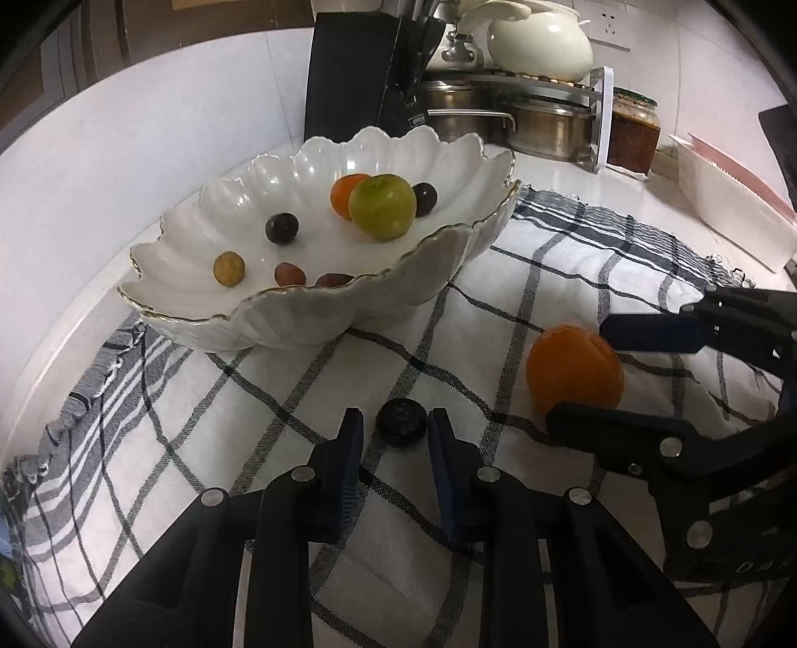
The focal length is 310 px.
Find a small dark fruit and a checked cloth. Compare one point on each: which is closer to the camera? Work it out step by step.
Small dark fruit: pixel (401, 422), depth ≈ 12.3 cm
Checked cloth: pixel (279, 399), depth ≈ 15.0 cm
Compare the depths: 12.3 < 15.0
Answer: small dark fruit
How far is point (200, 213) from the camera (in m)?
0.227
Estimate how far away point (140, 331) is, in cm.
20.3
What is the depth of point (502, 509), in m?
0.062
